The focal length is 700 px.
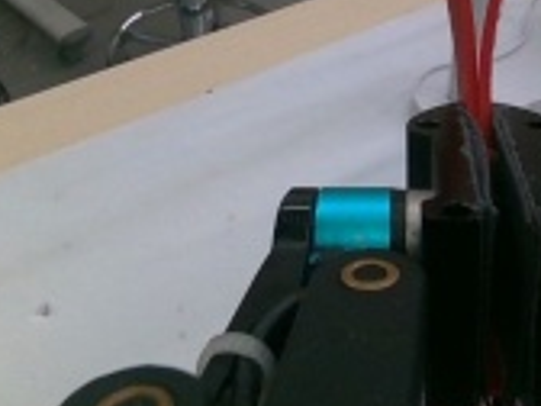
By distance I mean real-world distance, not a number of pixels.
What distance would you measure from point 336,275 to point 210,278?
24.0 cm

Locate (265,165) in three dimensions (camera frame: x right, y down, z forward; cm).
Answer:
(-0.1, -1.9, 35.4)

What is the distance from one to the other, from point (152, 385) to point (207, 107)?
0.33 meters

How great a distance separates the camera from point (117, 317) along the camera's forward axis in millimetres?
302

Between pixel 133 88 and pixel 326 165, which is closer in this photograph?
pixel 326 165

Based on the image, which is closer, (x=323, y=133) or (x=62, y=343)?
(x=62, y=343)

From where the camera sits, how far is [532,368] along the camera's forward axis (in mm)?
80

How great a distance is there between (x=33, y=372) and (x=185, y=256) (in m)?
0.07

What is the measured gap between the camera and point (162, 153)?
367 mm

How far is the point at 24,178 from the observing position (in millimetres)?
362

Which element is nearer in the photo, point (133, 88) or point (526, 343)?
point (526, 343)

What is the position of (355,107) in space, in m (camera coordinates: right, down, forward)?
(0.047, -0.052, 0.377)

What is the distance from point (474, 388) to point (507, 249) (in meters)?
0.02

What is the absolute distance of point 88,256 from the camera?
32.6 cm

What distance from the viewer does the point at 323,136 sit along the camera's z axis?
365 millimetres

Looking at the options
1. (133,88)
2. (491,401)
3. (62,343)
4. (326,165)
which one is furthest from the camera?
(133,88)

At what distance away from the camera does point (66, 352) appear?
0.29 m

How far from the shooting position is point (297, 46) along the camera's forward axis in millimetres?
448

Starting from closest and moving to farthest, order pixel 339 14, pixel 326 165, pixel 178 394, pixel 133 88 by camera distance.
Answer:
1. pixel 178 394
2. pixel 326 165
3. pixel 133 88
4. pixel 339 14

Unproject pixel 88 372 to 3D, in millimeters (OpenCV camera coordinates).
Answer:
(-65, 62, 287)

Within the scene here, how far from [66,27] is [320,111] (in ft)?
4.21

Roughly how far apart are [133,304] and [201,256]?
0.110 ft

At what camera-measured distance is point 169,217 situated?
337 mm
